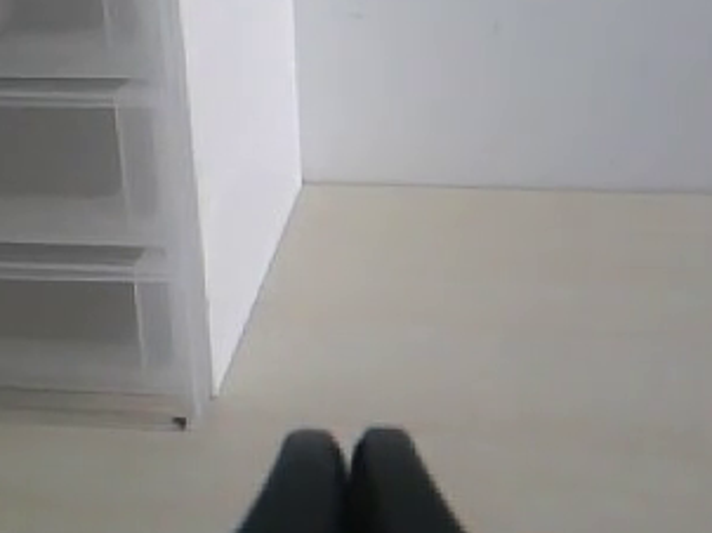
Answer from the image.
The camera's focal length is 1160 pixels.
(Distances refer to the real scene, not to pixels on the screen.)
line length pixel (x=423, y=383) to pixel (x=147, y=369)	0.12 m.
range to pixel (x=699, y=319)	0.55 m.
distance camera to pixel (x=423, y=383)	0.51 m.
distance from camera to pixel (x=147, y=369)	0.50 m.
pixel (x=41, y=12)/pixel (x=227, y=295) closer to camera	Pixel (x=41, y=12).
pixel (x=434, y=22) depth value	0.65 m.
